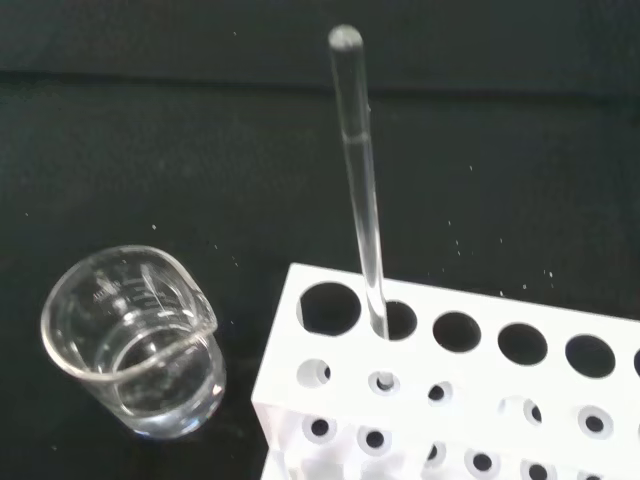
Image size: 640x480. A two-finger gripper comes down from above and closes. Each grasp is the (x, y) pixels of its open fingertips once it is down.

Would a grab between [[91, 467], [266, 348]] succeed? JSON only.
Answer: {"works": false, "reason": "slips"}

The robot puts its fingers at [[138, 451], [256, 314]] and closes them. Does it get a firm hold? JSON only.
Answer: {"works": false, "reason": "slips"}

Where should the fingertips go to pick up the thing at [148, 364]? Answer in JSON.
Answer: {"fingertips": [[50, 392], [216, 284]]}

